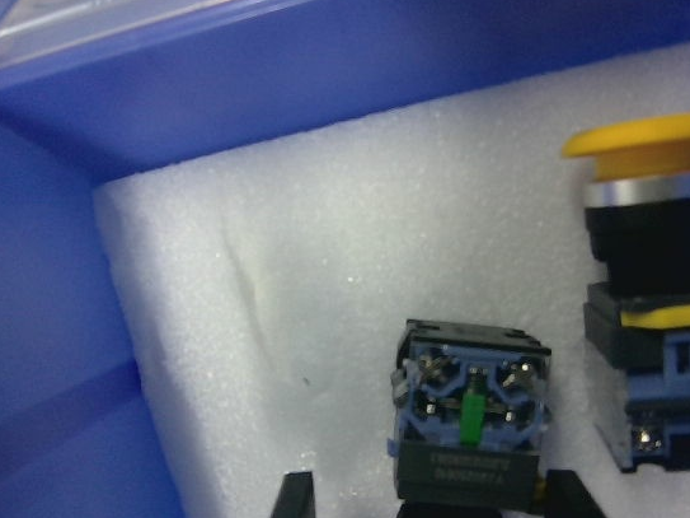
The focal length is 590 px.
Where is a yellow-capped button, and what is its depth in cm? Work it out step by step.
Pixel: (662, 144)
Edge pixels: (651, 117), (658, 174)
Size in the image = sqrt((658 - 651)^2 + (174 - 117)^2) = 57 px
Physical size: about 1.2 cm
Distance from the camera = focal length * physical size / size in the image = 590 * 1.2 / 57 = 12.4 cm
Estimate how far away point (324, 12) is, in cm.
12.6
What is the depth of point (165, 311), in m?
0.17
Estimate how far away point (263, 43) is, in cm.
13.2
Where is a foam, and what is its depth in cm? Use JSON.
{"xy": [272, 262], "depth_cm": 16.8}
